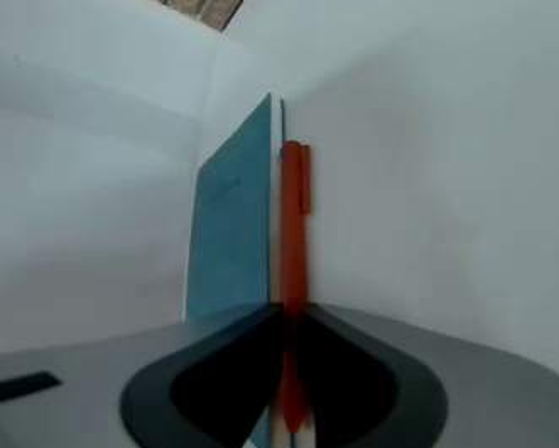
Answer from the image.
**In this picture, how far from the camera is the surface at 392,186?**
It's roughly 0.094 meters from the lens.

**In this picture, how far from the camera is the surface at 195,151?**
It's roughly 0.363 meters from the lens.

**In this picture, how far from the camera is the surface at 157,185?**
It's roughly 0.329 meters from the lens.

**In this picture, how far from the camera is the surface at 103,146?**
It's roughly 0.289 meters from the lens.

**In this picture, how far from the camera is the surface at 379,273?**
It's roughly 0.095 meters from the lens.

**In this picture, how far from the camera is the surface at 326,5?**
It's roughly 0.140 meters from the lens.

